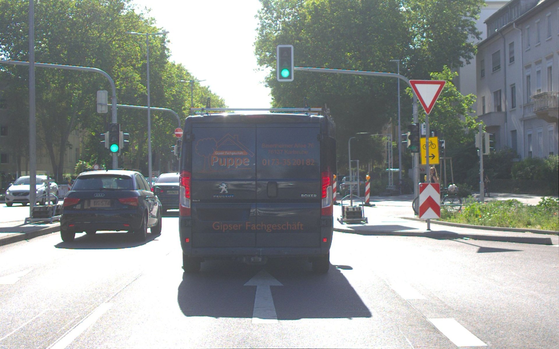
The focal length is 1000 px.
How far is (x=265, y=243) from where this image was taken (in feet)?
41.5

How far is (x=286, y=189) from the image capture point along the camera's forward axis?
1261cm

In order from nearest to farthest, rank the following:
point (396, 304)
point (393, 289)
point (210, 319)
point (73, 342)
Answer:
point (73, 342) → point (210, 319) → point (396, 304) → point (393, 289)

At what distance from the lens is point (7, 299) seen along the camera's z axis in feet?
37.1

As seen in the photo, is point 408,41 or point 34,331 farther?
point 408,41

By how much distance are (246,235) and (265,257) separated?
38 cm

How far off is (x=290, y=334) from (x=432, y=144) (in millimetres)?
23933

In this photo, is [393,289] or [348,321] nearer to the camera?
[348,321]

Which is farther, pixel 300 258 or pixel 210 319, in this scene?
pixel 300 258

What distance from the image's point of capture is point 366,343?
8.59 m

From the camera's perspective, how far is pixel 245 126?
1264 centimetres

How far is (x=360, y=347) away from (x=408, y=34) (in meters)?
69.7

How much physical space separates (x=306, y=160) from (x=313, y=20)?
67827mm

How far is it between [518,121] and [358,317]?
63.4 m

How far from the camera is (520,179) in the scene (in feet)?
197

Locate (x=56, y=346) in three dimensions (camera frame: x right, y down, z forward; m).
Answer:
(-1.86, 1.46, 8.37)

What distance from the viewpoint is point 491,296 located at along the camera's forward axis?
38.2 feet

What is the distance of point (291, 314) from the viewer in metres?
10.2

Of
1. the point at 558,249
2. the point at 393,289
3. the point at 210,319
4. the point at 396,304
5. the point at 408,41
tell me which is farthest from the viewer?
the point at 408,41

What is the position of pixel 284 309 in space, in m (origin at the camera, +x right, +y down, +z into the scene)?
(0.07, 1.45, 10.53)

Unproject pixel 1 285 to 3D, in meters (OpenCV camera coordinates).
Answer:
(-3.48, 1.43, 12.57)

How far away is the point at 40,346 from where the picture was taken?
27.3 feet

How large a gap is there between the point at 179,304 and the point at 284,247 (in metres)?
2.30
